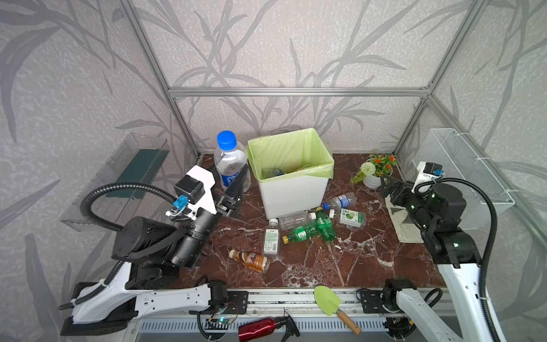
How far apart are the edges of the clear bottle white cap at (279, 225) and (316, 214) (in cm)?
16.9
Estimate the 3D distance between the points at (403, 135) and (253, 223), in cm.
93.7
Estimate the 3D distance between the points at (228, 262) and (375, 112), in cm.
99.7
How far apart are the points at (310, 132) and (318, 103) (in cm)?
23.1
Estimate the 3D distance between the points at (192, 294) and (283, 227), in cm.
40.6
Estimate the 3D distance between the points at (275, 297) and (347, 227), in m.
0.416
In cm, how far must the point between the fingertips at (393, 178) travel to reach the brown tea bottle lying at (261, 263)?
55.6
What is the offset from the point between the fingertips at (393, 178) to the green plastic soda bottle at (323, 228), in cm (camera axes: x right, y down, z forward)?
-19.3, 21.8, 21.3
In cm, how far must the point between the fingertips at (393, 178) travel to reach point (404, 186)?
10.9
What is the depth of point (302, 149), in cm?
96.7
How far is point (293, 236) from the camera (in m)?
0.867
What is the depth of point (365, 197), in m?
1.046
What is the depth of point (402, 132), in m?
1.173
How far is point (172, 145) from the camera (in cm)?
104.7
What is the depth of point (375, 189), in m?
1.077
